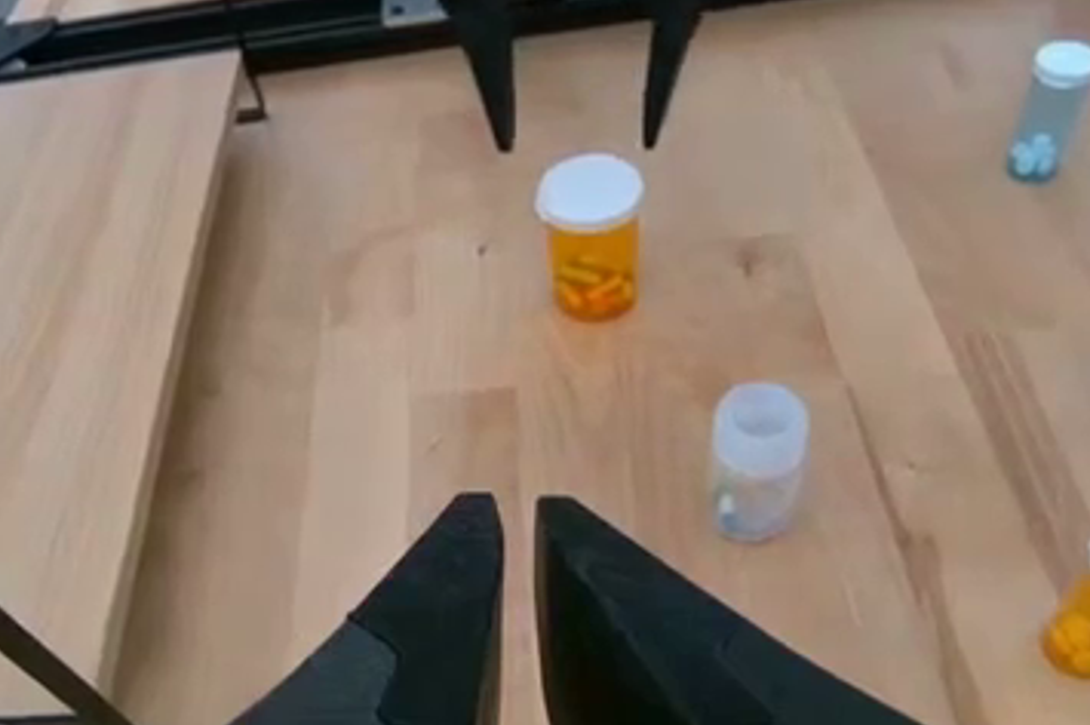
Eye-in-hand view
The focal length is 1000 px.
Set the gripper width for the cap near (591, 185): how wide is it?
Approximately 4.3 centimeters

